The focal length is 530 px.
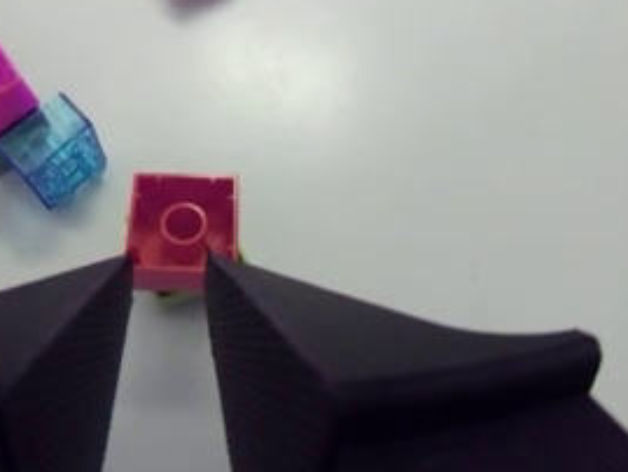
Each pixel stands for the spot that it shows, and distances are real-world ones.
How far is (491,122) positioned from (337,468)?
8.42 inches

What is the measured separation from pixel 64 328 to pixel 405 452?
0.04m

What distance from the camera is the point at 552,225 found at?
22.3 cm

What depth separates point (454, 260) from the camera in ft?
0.69

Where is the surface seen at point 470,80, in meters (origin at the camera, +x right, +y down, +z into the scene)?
(0.077, -0.069, 0.239)

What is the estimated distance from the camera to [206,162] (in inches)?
8.02

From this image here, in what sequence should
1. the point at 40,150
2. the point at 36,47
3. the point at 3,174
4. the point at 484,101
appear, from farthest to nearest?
the point at 484,101 → the point at 36,47 → the point at 3,174 → the point at 40,150

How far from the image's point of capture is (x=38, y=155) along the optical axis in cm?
16.1

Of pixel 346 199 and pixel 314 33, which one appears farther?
pixel 314 33

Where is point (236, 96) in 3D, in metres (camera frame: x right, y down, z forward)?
(-0.032, -0.058, 0.215)

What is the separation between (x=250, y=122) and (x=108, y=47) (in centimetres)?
7.5

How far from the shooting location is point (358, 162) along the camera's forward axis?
0.22m

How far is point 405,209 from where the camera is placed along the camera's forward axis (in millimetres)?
213

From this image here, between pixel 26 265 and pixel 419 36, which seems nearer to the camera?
pixel 26 265

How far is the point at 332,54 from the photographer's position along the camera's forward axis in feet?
0.76

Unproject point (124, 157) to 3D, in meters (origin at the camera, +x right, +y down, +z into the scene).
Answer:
(-0.075, -0.030, 0.198)

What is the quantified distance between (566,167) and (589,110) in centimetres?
4.1

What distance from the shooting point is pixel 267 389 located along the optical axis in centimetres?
7.0

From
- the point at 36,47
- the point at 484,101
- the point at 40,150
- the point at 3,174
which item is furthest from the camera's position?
the point at 484,101

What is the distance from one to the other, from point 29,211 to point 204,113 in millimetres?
82

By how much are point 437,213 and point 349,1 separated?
0.369 ft

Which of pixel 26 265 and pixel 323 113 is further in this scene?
pixel 323 113

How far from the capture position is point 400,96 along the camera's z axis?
22.9 centimetres
